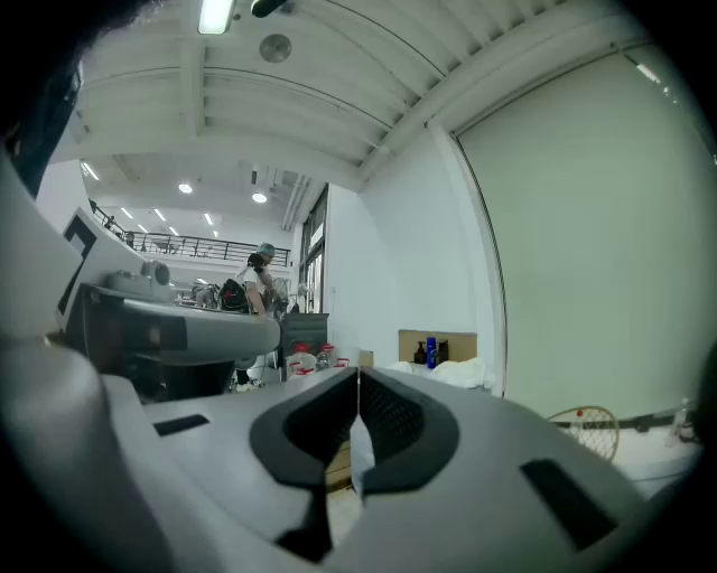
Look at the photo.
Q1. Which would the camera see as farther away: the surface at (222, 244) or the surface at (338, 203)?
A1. The surface at (222, 244)

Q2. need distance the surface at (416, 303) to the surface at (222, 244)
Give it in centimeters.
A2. About 711 cm

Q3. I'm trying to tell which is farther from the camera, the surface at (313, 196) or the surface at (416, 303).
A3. The surface at (313, 196)

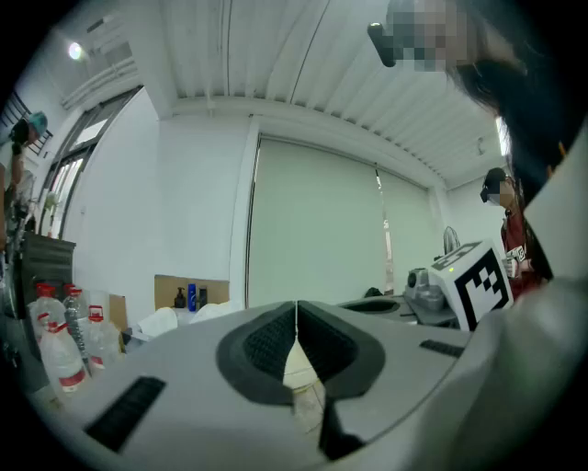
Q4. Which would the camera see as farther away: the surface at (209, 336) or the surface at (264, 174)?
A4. The surface at (264, 174)

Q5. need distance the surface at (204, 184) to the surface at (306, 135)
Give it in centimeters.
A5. About 121 cm

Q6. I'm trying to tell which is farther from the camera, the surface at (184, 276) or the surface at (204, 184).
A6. The surface at (204, 184)

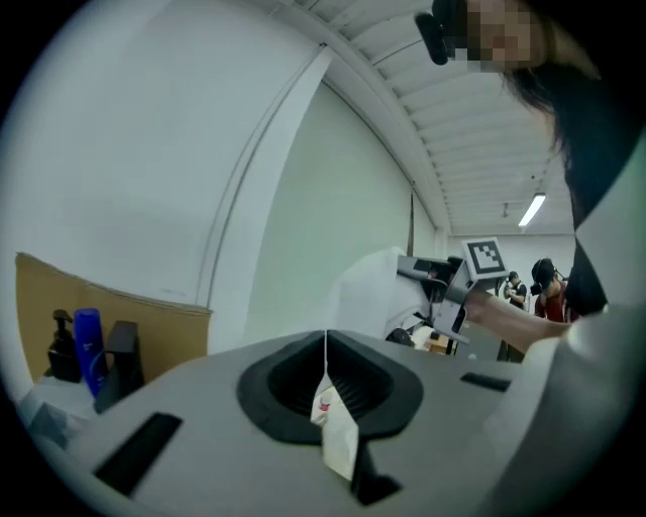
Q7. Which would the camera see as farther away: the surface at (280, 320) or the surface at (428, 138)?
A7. The surface at (428, 138)

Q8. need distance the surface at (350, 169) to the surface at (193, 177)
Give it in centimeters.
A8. About 88 cm

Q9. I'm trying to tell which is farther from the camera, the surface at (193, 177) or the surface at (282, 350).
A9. The surface at (193, 177)

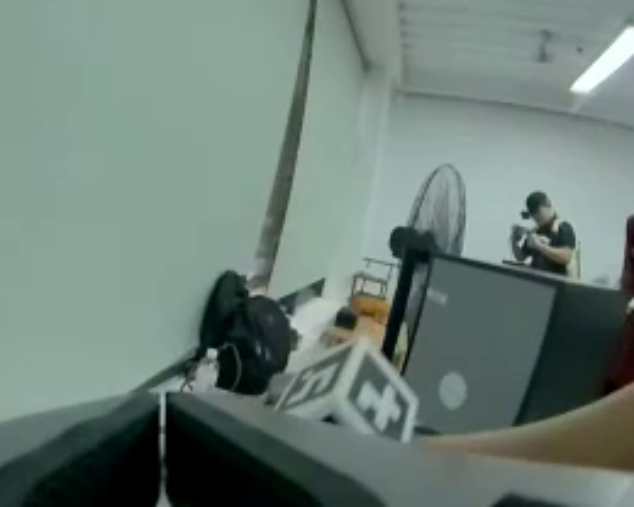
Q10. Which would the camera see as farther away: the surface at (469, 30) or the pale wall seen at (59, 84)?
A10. The surface at (469, 30)

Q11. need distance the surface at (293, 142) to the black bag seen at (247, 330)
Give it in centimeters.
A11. About 87 cm

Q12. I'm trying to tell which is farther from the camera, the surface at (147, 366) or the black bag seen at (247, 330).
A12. The black bag seen at (247, 330)

